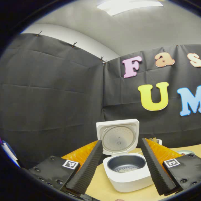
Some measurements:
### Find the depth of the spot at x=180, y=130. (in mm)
It's roughly 542 millimeters from the lens.

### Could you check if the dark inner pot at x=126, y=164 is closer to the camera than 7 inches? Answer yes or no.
no

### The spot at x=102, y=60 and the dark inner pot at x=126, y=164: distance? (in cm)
I'd say 169.4 centimeters.

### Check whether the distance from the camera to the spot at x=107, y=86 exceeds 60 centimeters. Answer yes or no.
yes

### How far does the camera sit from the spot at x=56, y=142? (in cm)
Its depth is about 70.1 centimeters.

